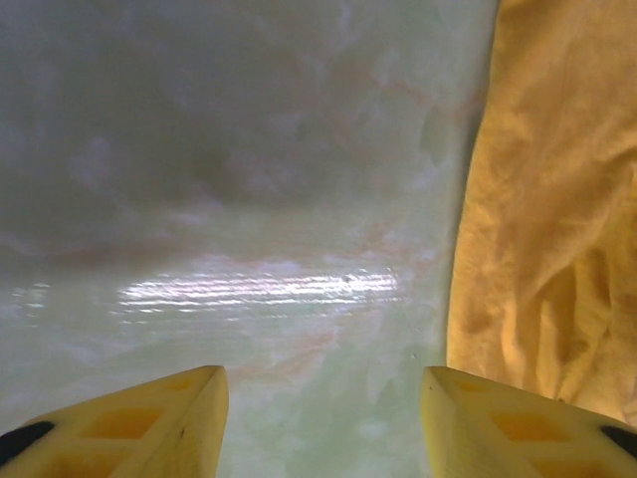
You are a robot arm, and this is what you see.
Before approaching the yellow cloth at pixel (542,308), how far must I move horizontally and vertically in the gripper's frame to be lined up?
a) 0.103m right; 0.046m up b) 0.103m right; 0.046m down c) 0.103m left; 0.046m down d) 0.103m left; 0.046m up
b)
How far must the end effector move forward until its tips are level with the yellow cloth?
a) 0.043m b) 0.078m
b)
